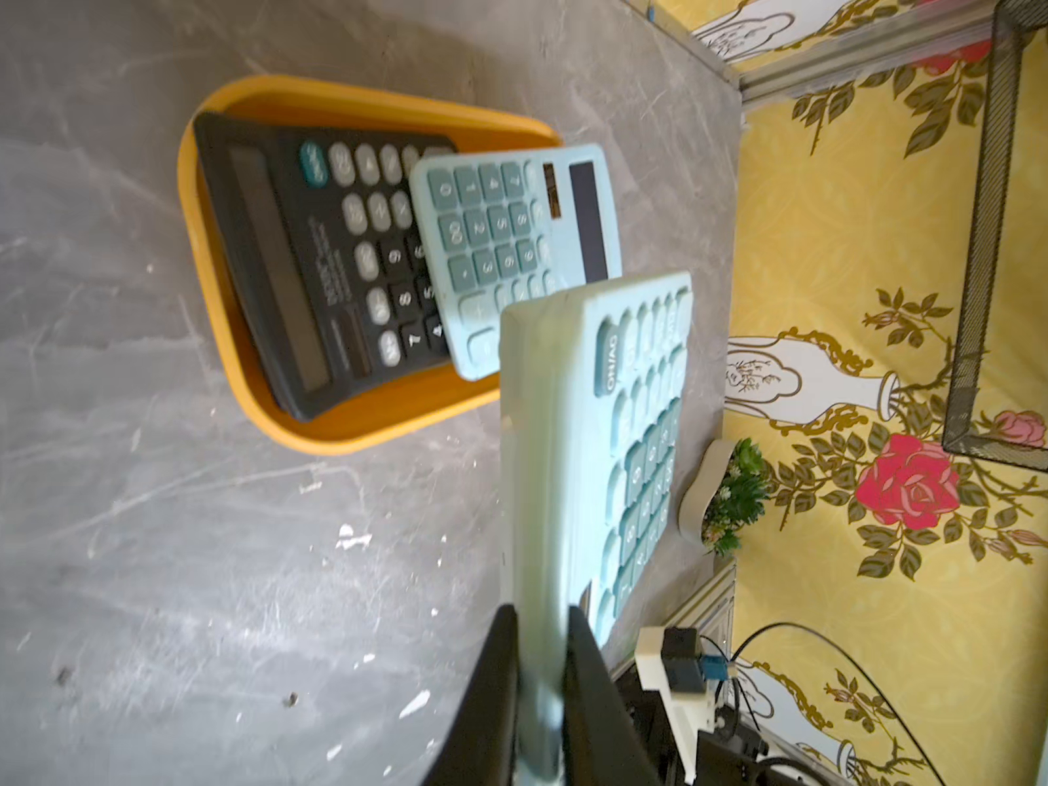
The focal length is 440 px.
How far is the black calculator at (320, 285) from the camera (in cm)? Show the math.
Physical size ≈ 12.6 cm
Opposite edges: (318, 415), (324, 127)
Apparent size = √((324 - 318)² + (415 - 127)²) = 288 px
Depth = focal length × physical size / apparent size = 440 × 12.6 / 288 = 19.2 cm
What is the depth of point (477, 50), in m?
0.331
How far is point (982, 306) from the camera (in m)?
0.519
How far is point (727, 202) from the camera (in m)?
0.639
